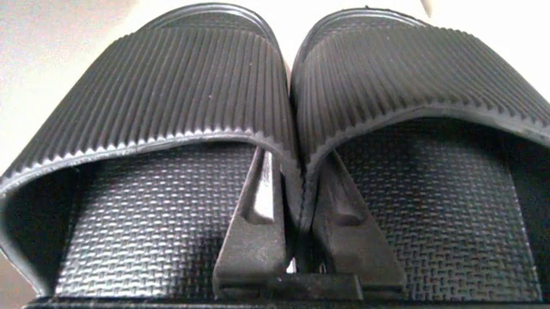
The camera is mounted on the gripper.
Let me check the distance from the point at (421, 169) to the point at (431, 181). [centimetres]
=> 0.7 cm
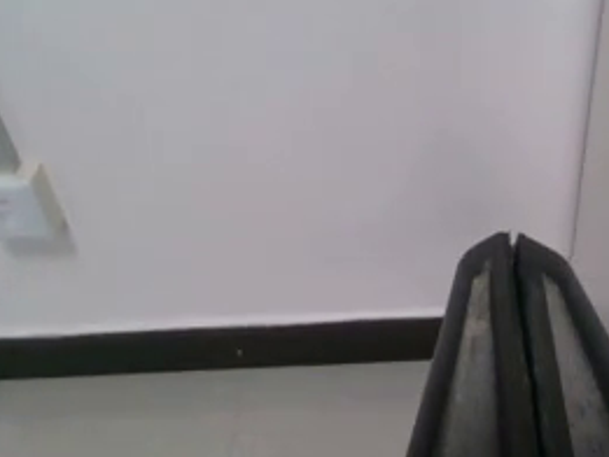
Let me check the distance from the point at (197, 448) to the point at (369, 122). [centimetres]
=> 34.7 cm
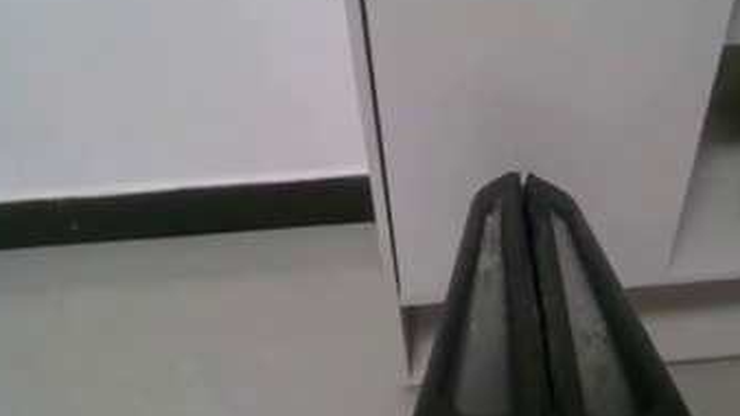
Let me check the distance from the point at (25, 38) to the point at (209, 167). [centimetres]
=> 18.3 cm
